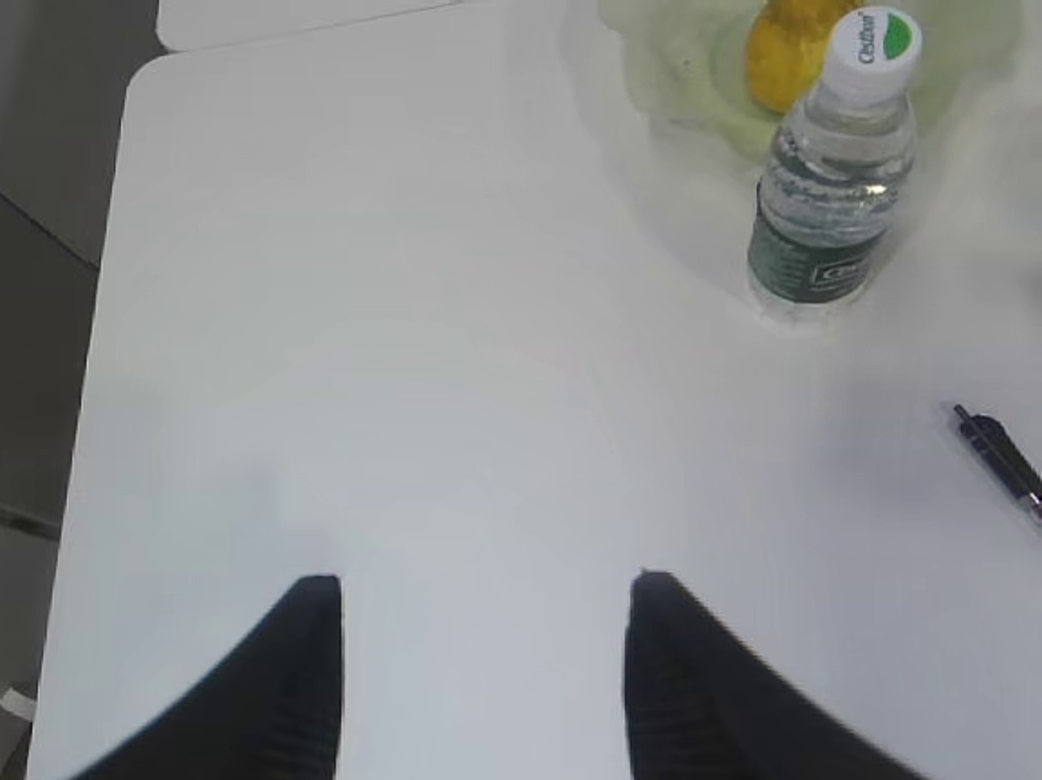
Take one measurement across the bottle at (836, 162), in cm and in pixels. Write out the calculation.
Physical size: about 5.5 cm
Edge pixels: (773, 140), (901, 185)
Size in pixels = sqrt((901 - 773)^2 + (185 - 140)^2) = 136 px
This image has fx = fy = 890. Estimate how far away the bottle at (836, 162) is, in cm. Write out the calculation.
Distance from the camera = focal length * physical size / size in pixels = 890 * 5.5 / 136 = 36.0 cm
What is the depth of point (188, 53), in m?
0.64
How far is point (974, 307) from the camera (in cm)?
45.7
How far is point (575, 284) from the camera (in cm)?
50.9
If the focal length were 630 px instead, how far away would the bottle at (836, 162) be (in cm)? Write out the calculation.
Distance from the camera = focal length * physical size / size in pixels = 630 * 5.5 / 136 = 25.5 cm
